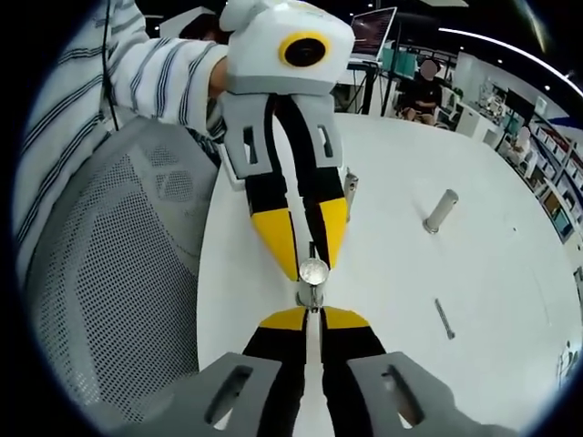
[request] how much farther is pixel 189,158 compared to pixel 221,321
Use mm.
[reply] by 100 millimetres
[request] how much farther is pixel 345,238 compared to pixel 323,211
Use mm.
[reply] by 95 millimetres
[request] how much farther is pixel 452,123 compared to pixel 386,217
Use mm.
[reply] by 1989 millimetres
[request] What's the distance from my viewpoint to pixel 342,107? Use mm.
[reply] Around 1992 millimetres.
[request] What is the Euclidean distance between pixel 342,107 and pixel 189,158? Use mm.
[reply] Roughly 2260 millimetres.
[request] Could you work out the distance between pixel 323,211 and pixel 452,123? Use mm.
[reply] Best guess: 3710 millimetres.
[request] Kindly provide the distance between pixel 345,238 and pixel 386,217. Use mm.
[reply] 72 millimetres or so.
